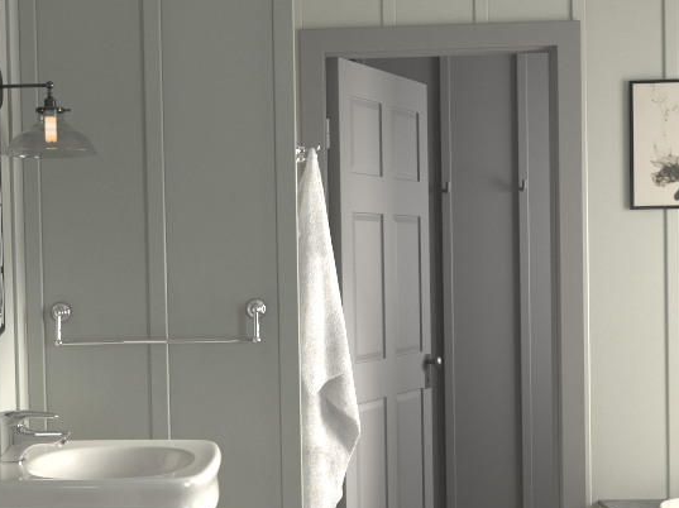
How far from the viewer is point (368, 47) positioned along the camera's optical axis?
4.11m

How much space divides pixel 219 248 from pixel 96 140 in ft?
1.49

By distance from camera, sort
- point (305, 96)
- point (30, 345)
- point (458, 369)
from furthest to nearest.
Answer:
1. point (458, 369)
2. point (305, 96)
3. point (30, 345)

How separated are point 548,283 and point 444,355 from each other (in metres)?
0.60

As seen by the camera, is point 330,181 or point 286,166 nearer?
point 286,166

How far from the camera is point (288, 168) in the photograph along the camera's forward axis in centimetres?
308

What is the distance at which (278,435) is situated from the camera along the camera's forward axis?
308 cm

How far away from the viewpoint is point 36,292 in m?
3.04

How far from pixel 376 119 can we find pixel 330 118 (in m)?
0.32

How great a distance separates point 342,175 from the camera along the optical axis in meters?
4.17

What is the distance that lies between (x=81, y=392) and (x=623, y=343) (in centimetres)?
206

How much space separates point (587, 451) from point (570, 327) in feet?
1.49

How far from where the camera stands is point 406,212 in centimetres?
467

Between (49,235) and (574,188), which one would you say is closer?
(49,235)

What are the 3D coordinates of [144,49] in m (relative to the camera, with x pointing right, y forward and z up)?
(-0.54, 3.06, 0.56)

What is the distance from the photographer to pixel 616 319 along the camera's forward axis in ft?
13.6

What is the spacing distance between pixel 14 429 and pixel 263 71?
120cm

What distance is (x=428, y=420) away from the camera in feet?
15.8

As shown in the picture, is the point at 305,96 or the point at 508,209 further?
the point at 508,209

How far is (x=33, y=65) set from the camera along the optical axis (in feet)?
10.0

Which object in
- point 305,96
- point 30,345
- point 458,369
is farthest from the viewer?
point 458,369

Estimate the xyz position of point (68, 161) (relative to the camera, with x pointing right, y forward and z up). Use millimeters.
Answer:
(-751, 3063, 259)

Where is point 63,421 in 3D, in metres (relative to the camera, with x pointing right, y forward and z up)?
(-0.77, 3.05, -0.47)
